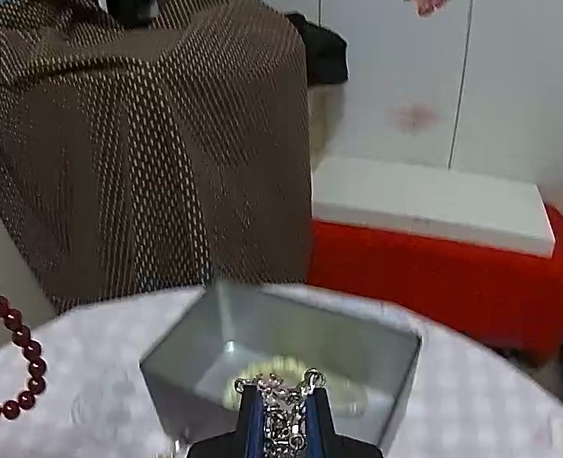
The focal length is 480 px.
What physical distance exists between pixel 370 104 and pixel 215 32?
656 mm

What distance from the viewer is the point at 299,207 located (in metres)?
1.061

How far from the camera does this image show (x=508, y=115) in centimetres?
119.1

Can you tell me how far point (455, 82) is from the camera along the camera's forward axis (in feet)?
3.933

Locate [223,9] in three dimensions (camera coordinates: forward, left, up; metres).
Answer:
(0.827, 0.105, 0.406)

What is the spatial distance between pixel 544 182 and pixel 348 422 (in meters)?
1.214

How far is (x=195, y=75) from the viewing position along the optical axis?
27.00 inches

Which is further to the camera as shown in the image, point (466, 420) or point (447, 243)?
point (447, 243)

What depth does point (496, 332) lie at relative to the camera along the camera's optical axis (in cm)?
113.8

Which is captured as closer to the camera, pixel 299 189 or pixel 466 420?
pixel 466 420

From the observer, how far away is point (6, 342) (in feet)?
2.988

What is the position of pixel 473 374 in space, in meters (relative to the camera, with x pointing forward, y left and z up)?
(0.324, -0.141, -0.104)

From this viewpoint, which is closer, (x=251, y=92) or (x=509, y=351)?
(x=251, y=92)

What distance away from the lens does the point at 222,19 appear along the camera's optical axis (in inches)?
31.49

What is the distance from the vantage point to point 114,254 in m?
0.796

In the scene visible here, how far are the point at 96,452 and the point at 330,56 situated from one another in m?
1.038

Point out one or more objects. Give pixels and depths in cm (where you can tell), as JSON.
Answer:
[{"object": "open grey metal box", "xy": [389, 364], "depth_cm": 29.5}, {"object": "silver chain", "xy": [279, 438]}, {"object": "dark-red beaded bracelet", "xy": [0, 344]}]

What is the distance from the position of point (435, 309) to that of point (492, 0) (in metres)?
0.807
